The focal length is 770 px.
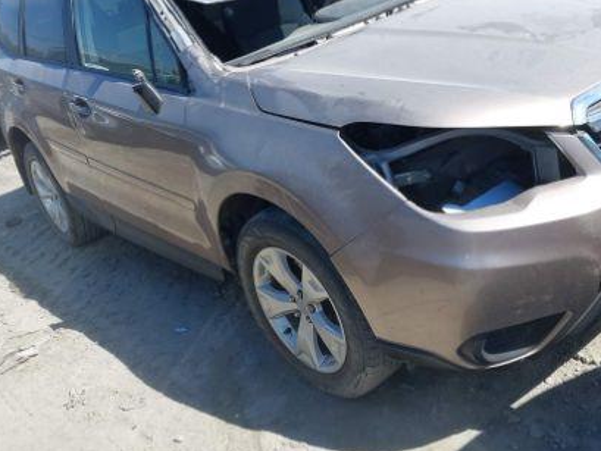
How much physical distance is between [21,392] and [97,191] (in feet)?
3.72

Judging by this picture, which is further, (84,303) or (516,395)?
(84,303)

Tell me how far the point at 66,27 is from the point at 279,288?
204 centimetres

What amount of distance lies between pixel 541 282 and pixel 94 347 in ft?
8.56

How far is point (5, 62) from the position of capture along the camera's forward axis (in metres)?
5.06

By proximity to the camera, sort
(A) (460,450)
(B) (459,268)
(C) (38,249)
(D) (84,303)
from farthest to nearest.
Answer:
(C) (38,249), (D) (84,303), (A) (460,450), (B) (459,268)

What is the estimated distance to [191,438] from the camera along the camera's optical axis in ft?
10.6

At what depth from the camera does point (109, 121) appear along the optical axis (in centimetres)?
375

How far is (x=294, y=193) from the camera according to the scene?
2.66m

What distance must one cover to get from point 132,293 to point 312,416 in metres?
1.81

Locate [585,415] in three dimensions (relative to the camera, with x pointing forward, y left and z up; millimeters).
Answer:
(2727, -1009, -670)

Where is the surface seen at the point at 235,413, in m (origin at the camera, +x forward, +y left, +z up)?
(3.29, 0.27, -0.79)

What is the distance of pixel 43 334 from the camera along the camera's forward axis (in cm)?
442

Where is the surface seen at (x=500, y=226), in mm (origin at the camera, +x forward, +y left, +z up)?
(2264, -590, -4)

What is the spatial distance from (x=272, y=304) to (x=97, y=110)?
4.72 feet

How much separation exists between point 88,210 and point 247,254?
1913 millimetres

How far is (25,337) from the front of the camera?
4444 mm

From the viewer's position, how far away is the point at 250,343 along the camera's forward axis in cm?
371

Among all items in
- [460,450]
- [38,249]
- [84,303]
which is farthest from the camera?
[38,249]

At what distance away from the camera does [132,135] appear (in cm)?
358

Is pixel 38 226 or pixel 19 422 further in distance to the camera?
pixel 38 226

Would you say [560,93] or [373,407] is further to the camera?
[373,407]

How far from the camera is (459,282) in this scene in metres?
2.31
